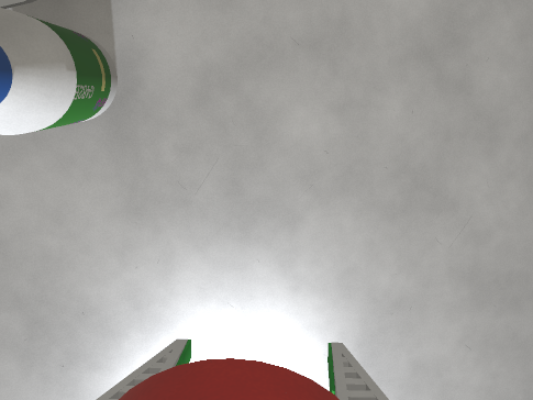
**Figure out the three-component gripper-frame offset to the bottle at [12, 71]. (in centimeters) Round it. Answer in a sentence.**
Measured from the fingertips in the gripper frame, the bottle at [12, 71] lies 9 centimeters left, 10 centimeters up and 3 centimeters forward.

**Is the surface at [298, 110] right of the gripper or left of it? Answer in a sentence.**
Relative to my fingers, the surface at [298, 110] is on my right.

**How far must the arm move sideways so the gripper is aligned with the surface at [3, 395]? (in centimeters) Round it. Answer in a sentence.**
The sideways correction needed to align the end effector with the surface at [3, 395] is 19 centimeters left.

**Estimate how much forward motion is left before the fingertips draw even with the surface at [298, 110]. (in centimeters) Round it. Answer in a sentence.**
Ignoring sideways offset, the surface at [298, 110] is ahead of the fingertips along the tool axis by 16 centimeters.

